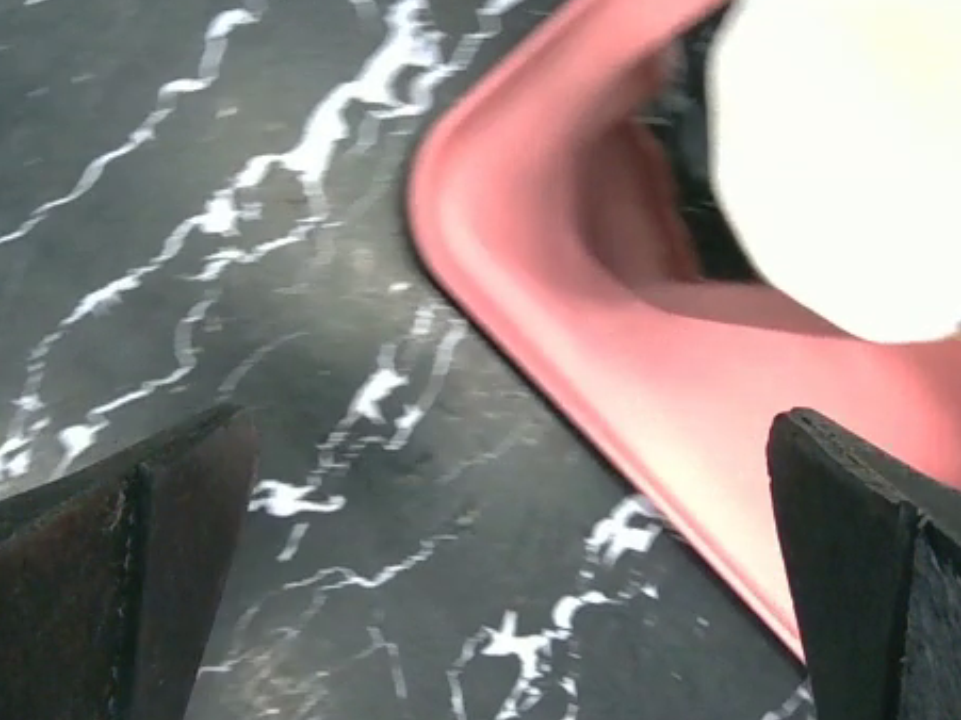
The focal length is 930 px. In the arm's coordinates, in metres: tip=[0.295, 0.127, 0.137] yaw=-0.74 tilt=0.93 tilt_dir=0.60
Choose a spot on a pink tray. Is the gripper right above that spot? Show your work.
Pink tray: pixel (674, 358)
Going straight down, the gripper lands at: (394, 388)
Gap right in the image ~ 0.088 m
Gap up in the image ~ 0.007 m
Image right, in the arm's axes = (cos(yaw), sin(yaw)) = (cos(-0.74), sin(-0.74)) = (0.738, -0.674)
Image up, in the arm's axes = (-sin(yaw), cos(yaw)) = (0.674, 0.738)
Move = gap right * image right + gap up * image up = 0.088 * (0.738, -0.674) + 0.007 * (0.674, 0.738) = (0.070, -0.054) m
New position = tip + move = (0.295, 0.127) + (0.070, -0.054) = (0.365, 0.073) m
Distance to move = sqrt(0.070**2 + (-0.054)**2) = 0.088 m
Lined up (within 0.02 m)? 0.088 >= 0.02, so no
